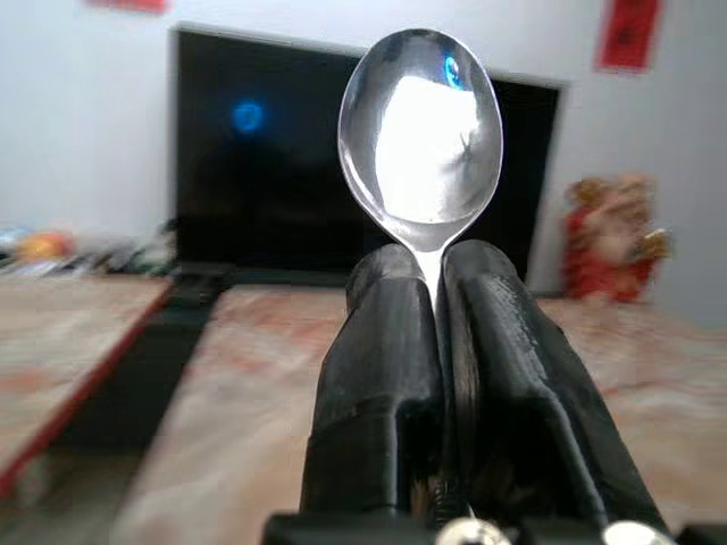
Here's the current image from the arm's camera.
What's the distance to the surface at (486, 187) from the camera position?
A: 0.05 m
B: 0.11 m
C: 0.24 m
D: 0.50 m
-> B
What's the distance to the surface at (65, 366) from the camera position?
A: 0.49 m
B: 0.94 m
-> A
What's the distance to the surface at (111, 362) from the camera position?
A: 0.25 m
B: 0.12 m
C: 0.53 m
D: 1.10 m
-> C
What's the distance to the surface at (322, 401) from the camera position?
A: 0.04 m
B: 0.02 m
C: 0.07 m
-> C
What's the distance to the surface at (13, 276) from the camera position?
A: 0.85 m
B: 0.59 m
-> A
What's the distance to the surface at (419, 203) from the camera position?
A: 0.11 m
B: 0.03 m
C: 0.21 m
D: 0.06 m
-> A
